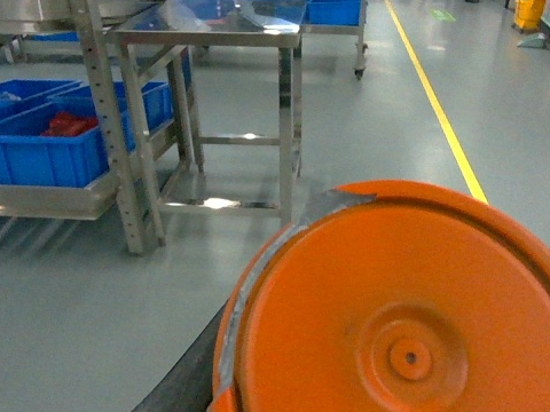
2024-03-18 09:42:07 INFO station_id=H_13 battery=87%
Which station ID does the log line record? H_13
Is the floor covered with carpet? No, it's smooth and hard.
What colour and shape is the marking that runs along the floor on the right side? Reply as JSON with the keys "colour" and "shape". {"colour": "yellow", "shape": "straight line"}
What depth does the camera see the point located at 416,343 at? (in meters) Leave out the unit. 0.08
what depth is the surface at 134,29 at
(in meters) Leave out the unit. 1.32
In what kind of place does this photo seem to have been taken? An industrial workspace or warehouse
